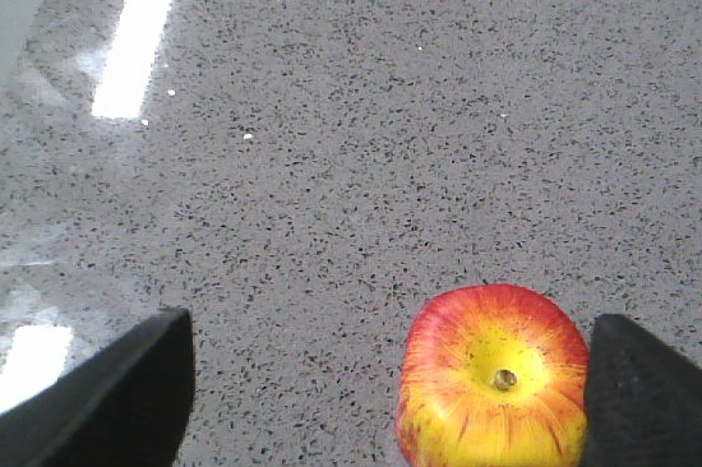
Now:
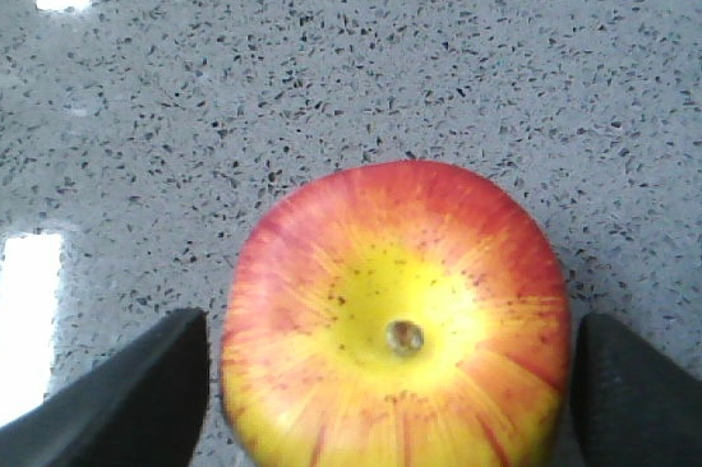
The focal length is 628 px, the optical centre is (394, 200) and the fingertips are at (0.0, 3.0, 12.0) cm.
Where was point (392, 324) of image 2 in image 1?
[499, 371]
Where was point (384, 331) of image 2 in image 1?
[495, 374]
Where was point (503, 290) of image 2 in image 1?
[559, 358]
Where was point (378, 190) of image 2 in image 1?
[492, 299]
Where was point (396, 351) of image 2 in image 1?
[502, 384]
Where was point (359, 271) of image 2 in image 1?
[481, 341]
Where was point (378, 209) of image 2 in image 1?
[492, 309]
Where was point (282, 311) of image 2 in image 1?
[442, 357]
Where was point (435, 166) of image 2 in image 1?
[521, 289]
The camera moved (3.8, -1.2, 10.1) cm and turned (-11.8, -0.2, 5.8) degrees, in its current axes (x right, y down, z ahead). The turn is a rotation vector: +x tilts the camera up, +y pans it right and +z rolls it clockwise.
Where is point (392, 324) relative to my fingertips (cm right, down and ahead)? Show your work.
Same point in image 1: (499, 371)
Lens distortion: small
Without the rotation = (499, 371) rotated by (11.8, 0.2, -5.8) degrees = (508, 227)
Disparity in x = 508 - 392 = 116 px
Pixels from centre = 508 - 394 = 114 px
Depth = (focal length · move right - pixels from centre · move ahead) / disparity = (628 · 3.8 - 114 · 10.1) / 116 = (2386.4 - 1151.4) / 116 = 1235 / 116 = 10.6 cm
Right of the camera = (x - centre x) · depth / focal length = (392 - 394) · 10.6 / 628 = 0.0 cm
Down from the camera = (y - centre y) · depth / focal length = (324 - 200) · 10.6 / 628 = 2.1 cm
From the fingertips = (right, down, depth) - fingertips = (0.0, 2.1, 10.6) - (0.0, 3.0, 12.0) = (0.0, -0.9, -1.4) cm
Would the fingertips close on that exact spot? maybe
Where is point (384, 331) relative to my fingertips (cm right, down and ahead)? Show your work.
Same point in image 1: (495, 374)
Lens distortion: small
Without the rotation = (495, 374) rotated by (11.8, 0.2, -5.8) degrees = (504, 230)
Disparity in x = 504 - 384 = 120 px
Pixels from centre = 504 - 394 = 110 px
Depth = (focal length · move right - pixels from centre · move ahead) / disparity = (628 · 3.8 - 110 · 10.1) / 120 = (2386.4 - 1111) / 120 = 1275.4 / 120 = 10.6 cm
Right of the camera = (x - centre x) · depth / focal length = (384 - 394) · 10.6 / 628 = -0.2 cm
Down from the camera = (y - centre y) · depth / focal length = (331 - 200) · 10.6 / 628 = 2.2 cm
From the fingertips = (right, down, depth) - fingertips = (-0.2, 2.2, 10.6) - (0.0, 3.0, 12.0) = (-0.2, -0.8, -1.4) cm
Would the fingertips close on that exact spot? maybe
